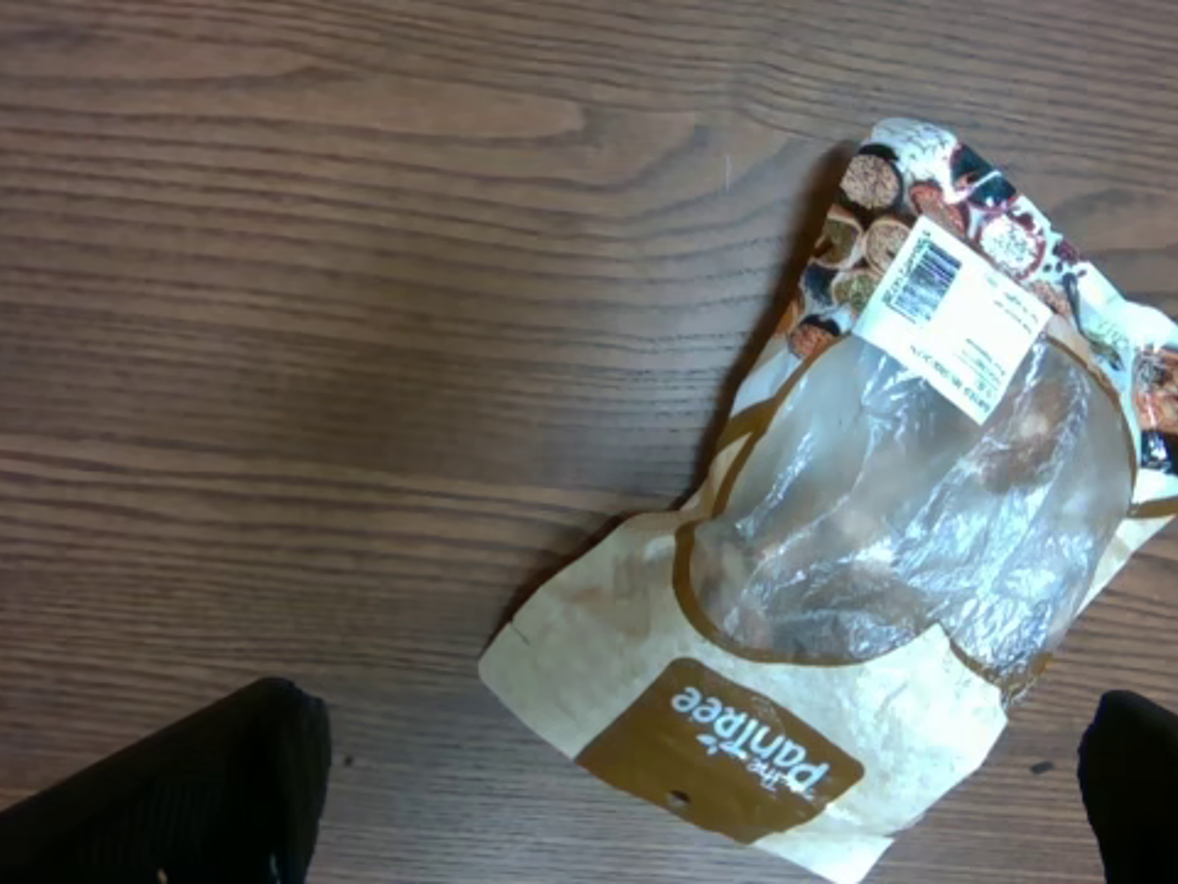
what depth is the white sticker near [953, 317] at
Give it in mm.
216mm, roughly.

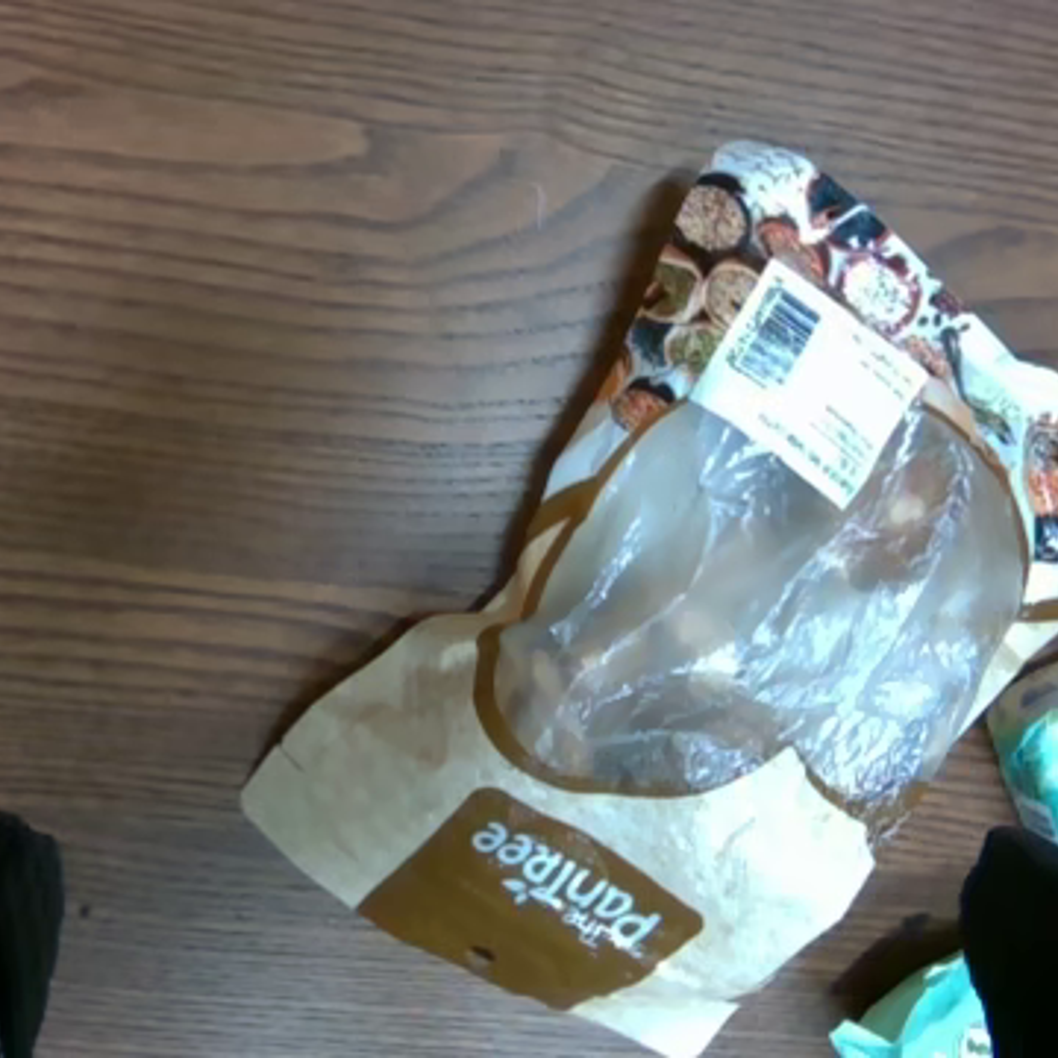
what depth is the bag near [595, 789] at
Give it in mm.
221mm, roughly.

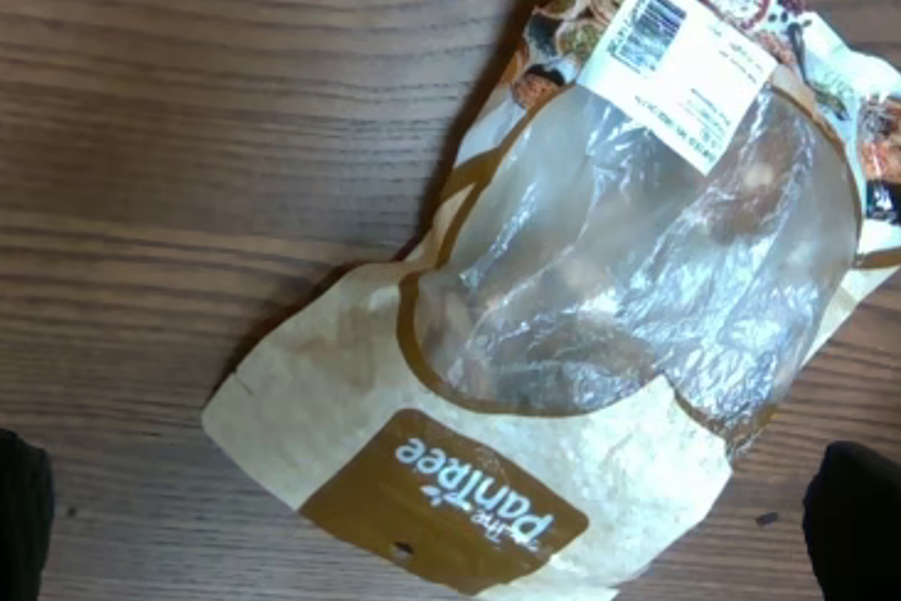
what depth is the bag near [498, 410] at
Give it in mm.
221mm, roughly.

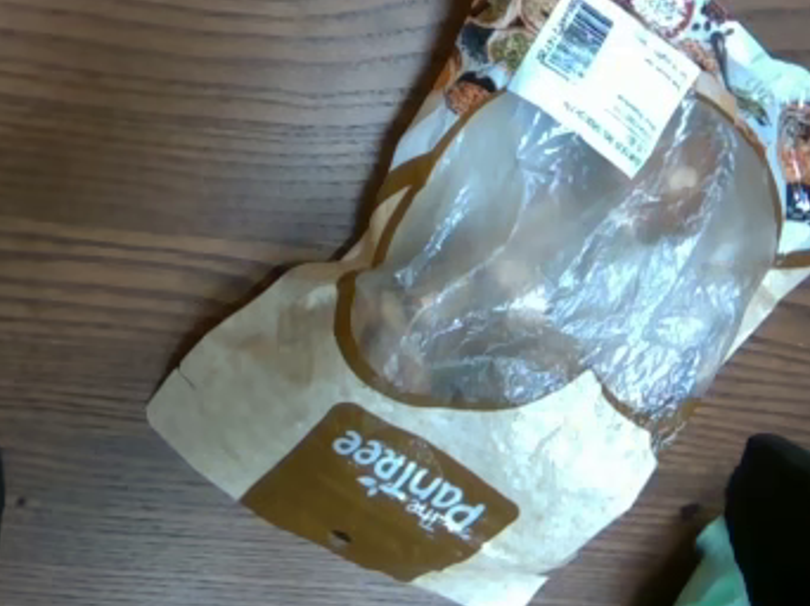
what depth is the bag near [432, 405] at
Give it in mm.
222mm, roughly.

